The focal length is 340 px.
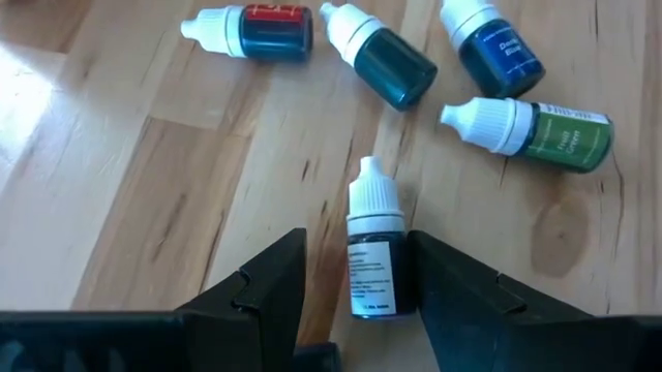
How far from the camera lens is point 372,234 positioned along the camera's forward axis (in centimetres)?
9.8

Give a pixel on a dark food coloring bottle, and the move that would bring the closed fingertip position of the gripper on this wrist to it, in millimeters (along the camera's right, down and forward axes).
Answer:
(374,258), offset (2, 1, -13)

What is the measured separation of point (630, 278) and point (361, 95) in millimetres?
108

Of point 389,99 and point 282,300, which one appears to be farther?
point 389,99

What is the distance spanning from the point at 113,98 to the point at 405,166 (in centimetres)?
11.9

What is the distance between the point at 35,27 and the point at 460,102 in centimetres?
18.3

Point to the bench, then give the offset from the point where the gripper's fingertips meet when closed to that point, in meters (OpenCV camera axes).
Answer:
[134,186], offset (-0.084, -0.020, 0.015)

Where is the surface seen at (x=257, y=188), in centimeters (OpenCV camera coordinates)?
(-2.8, 0.0, 12.1)

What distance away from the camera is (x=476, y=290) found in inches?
2.66

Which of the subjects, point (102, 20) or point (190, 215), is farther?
point (102, 20)

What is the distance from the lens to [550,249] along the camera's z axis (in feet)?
0.359

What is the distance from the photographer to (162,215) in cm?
12.1

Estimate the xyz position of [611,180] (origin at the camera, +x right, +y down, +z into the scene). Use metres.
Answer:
(0.096, -0.003, 0.114)

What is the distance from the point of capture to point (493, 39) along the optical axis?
10.9cm

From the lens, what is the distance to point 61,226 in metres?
0.122

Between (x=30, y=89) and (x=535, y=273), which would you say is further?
(x=30, y=89)

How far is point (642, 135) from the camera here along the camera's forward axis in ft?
0.384

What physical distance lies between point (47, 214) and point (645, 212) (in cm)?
21.2

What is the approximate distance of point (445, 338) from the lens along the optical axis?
0.267 feet
